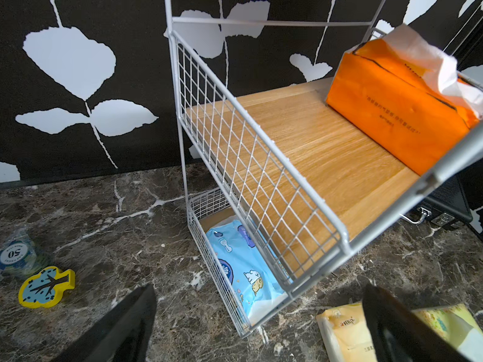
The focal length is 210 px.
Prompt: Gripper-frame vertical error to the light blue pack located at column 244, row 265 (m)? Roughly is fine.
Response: 0.16 m down

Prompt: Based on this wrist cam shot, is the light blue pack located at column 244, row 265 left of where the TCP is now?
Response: yes

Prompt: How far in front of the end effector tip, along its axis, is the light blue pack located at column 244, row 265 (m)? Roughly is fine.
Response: 0.16 m

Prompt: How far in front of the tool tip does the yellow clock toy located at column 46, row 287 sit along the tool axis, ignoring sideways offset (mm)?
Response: 128 mm

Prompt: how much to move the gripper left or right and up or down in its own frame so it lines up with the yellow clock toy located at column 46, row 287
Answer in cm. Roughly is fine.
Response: 30 cm left; 17 cm down

